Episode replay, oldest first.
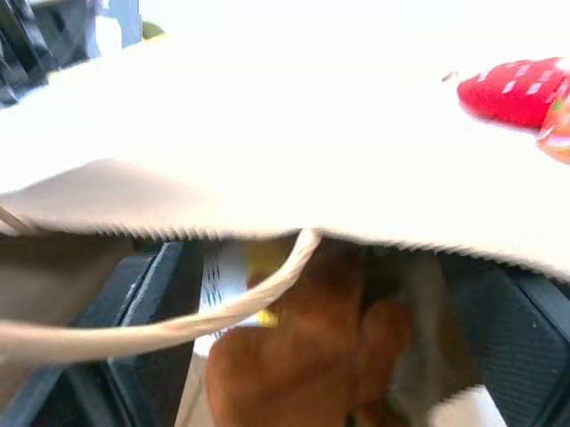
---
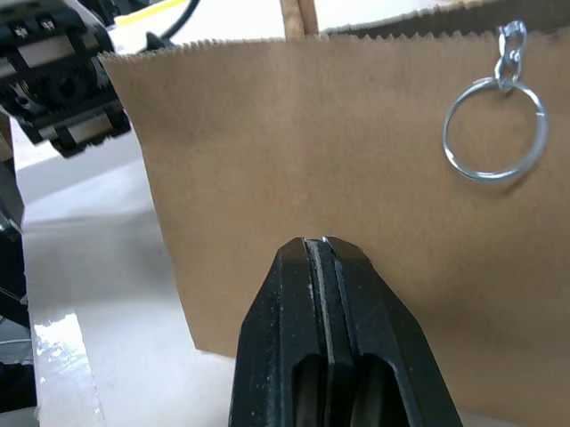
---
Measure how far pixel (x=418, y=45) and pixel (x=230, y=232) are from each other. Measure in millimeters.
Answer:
79 millimetres
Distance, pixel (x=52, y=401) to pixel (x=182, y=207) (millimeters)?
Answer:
130 millimetres
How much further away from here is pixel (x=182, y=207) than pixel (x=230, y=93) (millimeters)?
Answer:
22 millimetres
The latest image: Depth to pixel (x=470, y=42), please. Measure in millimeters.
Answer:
75 millimetres
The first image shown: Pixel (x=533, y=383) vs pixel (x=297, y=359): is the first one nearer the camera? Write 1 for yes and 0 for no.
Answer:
1
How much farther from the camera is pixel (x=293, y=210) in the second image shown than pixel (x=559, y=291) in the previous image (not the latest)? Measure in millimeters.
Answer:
45 millimetres
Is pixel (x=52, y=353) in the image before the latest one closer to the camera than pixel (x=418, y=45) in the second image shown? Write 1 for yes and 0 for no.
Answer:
1
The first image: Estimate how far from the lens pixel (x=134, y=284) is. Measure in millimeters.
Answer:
64 millimetres
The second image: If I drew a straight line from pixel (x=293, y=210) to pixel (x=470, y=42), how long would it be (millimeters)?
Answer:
61 millimetres
